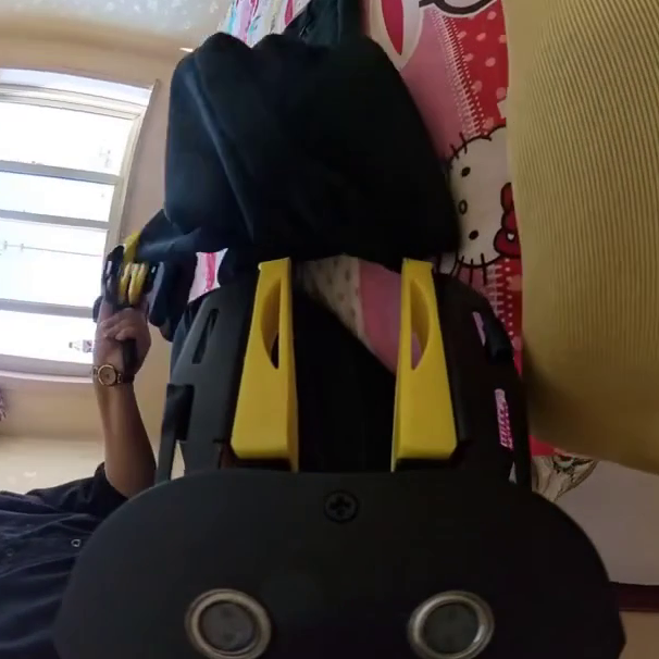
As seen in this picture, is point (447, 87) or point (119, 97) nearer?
point (447, 87)

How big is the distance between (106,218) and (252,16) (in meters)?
1.43

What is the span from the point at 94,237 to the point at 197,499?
6.634 ft

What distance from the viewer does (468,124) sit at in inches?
5.74

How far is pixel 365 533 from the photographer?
47mm

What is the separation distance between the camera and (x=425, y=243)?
0.16 meters

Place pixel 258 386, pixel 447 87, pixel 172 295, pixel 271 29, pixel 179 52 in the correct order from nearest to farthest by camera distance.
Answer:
pixel 258 386 → pixel 447 87 → pixel 271 29 → pixel 172 295 → pixel 179 52

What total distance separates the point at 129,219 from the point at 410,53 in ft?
5.55

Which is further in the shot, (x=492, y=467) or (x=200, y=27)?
(x=200, y=27)

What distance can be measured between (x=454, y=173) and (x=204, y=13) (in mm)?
1948

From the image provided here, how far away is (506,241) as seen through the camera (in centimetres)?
13.7

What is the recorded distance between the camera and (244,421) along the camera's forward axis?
0.07 m

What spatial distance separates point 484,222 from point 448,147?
0.06 meters

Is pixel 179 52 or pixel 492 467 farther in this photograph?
pixel 179 52

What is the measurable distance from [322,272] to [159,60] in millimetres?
2159

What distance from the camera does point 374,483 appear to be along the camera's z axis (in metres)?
0.05

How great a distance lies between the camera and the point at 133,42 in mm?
1078

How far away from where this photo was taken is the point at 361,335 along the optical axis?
0.24 meters

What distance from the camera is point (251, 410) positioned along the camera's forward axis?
7.2 centimetres

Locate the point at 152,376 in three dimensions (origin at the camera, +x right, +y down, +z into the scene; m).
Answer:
(-0.968, 0.291, 1.526)

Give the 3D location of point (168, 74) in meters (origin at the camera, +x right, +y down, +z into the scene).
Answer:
(-1.076, -1.555, 1.317)

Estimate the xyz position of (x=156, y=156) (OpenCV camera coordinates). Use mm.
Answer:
(-1011, -935, 1372)

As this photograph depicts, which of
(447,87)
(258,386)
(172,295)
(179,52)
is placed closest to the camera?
(258,386)
